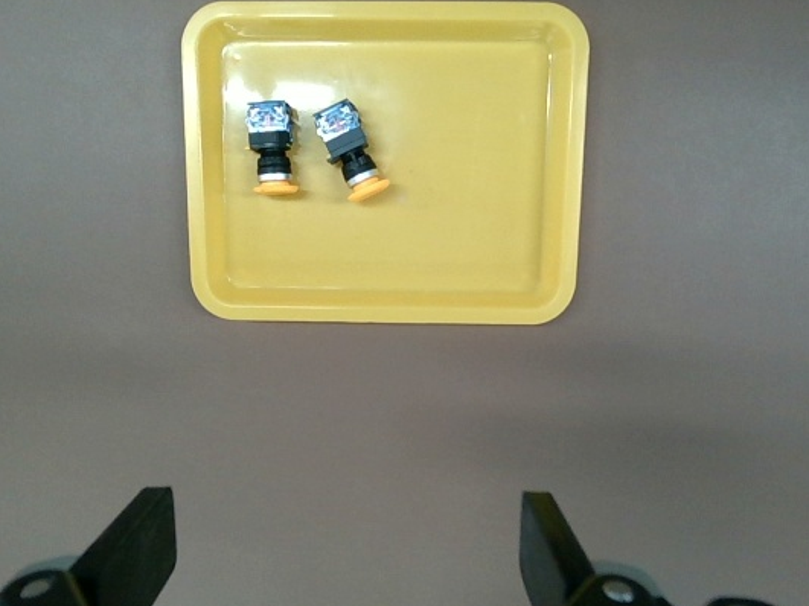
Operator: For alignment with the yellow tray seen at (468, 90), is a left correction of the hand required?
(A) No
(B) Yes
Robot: A
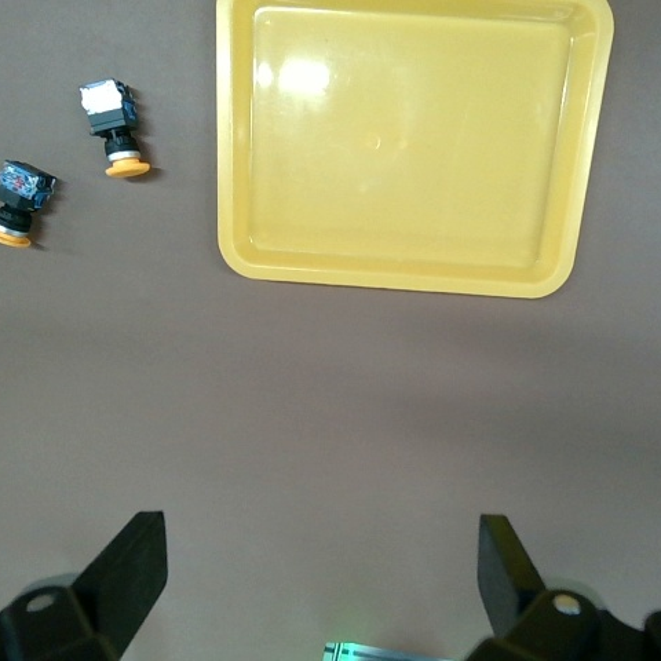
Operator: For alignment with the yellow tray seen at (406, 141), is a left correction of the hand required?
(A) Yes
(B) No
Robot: B
